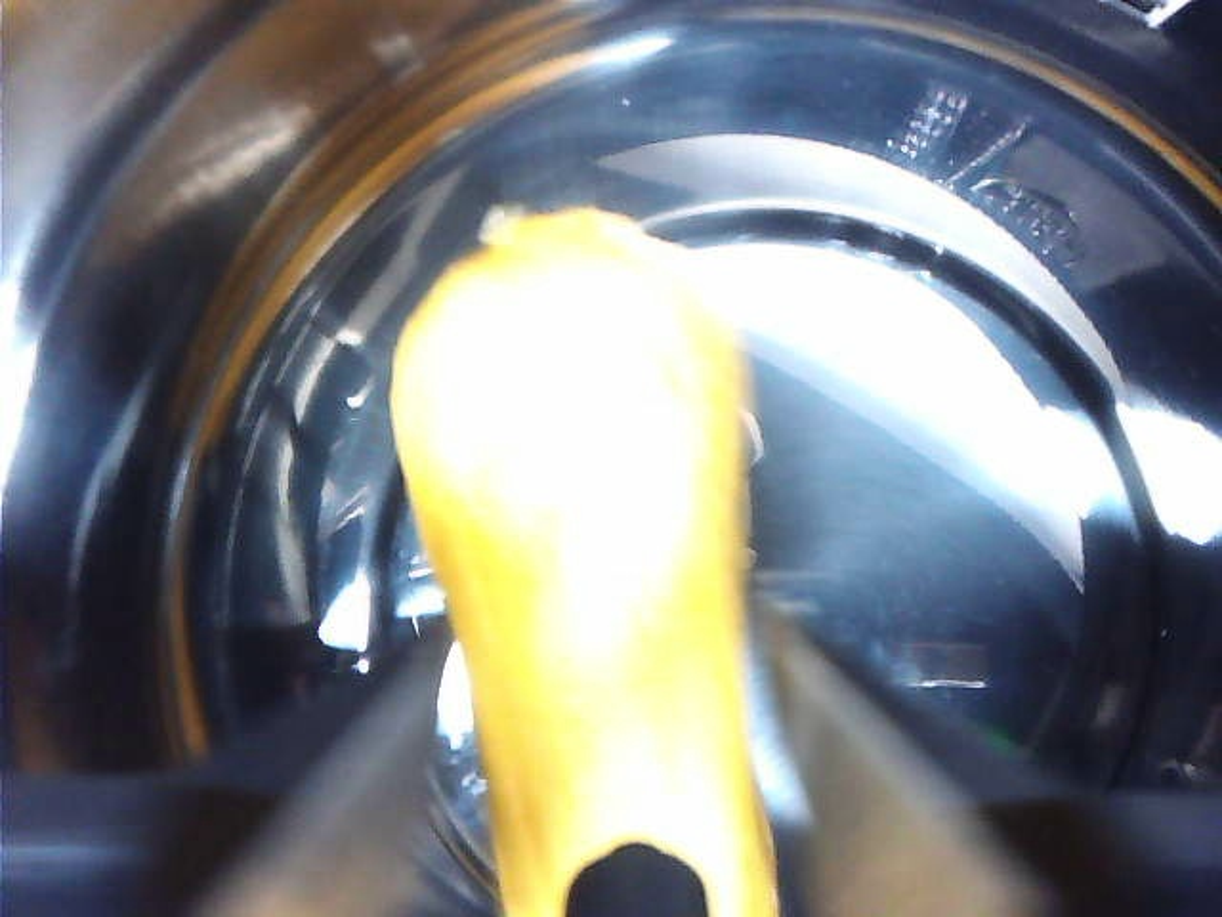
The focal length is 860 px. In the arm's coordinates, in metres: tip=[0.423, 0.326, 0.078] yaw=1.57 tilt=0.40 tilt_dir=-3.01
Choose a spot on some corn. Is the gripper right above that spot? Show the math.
Corn: at (575, 537)
Spot straight below the gripper: (625, 622)
Gap right in the image ~ -0.005 m
Gap up in the image ~ 0.016 m
Image right, in the arm's axes = (cos(yaw), sin(yaw)) = (cos(1.57), sin(1.57)) = (0.001, 1.000)
Image up, in the arm's axes = (-sin(yaw), cos(yaw)) = (-1.000, 0.001)
Move = gap right * image right + gap up * image up = -0.005 * (0.001, 1.000) + 0.016 * (-1.000, 0.001) = (-0.016, -0.005) m
Target = tip + move = (0.423, 0.326) + (-0.016, -0.005) = (0.407, 0.321) m
Length of the move = sqrt((-0.016)**2 + (-0.005)**2) = 0.017 m
Lined up (within 0.02 m)? 0.017 < 0.02, so yes
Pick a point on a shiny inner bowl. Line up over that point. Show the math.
Shiny inner bowl: at (955, 480)
Spot straight below the gripper: (625, 622)
Gap right in the image ~ 0.058 m
Gap up in the image ~ 0.024 m
Image right, in the arm's axes = (cos(yaw), sin(yaw)) = (cos(1.57), sin(1.57)) = (0.001, 1.000)
Image up, in the arm's axes = (-sin(yaw), cos(yaw)) = (-1.000, 0.001)
Move = gap right * image right + gap up * image up = 0.058 * (0.001, 1.000) + 0.024 * (-1.000, 0.001) = (-0.024, 0.058) m
Target = tip + move = (0.423, 0.326) + (-0.024, 0.058) = (0.399, 0.384) m
Length of the move = sqrt((-0.024)**2 + 0.058**2) = 0.063 m
Lined up to begin with (within 0.02 m)? 0.063 >= 0.02, so no
